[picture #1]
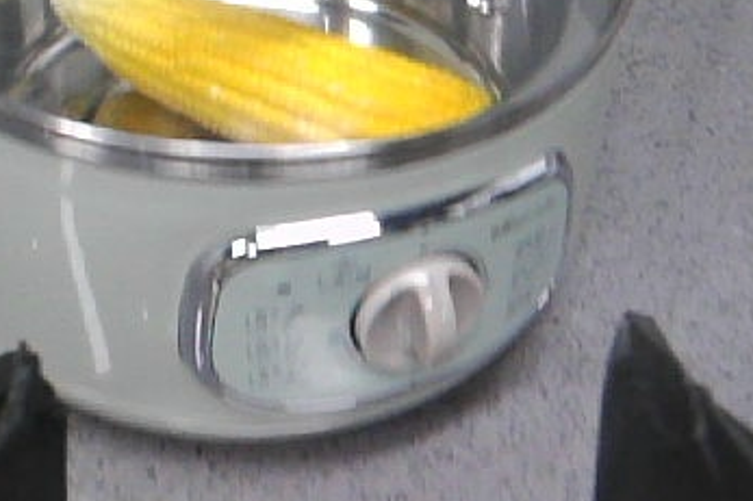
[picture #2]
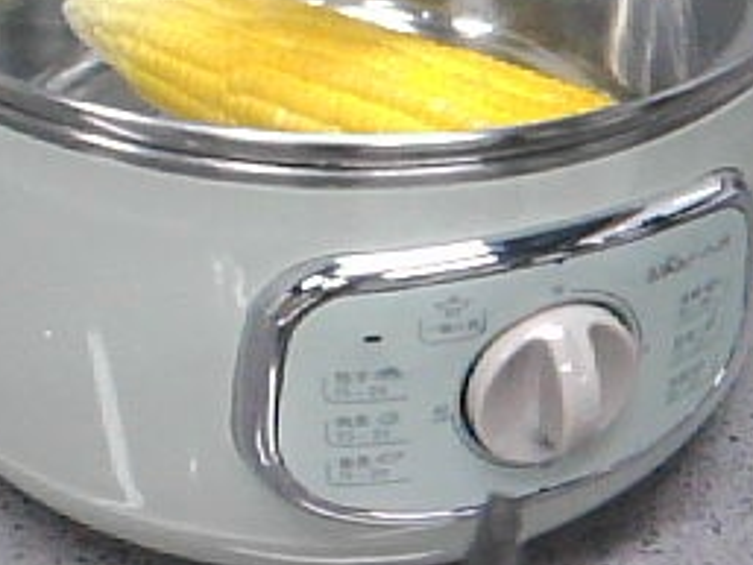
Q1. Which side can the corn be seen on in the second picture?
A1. Left.

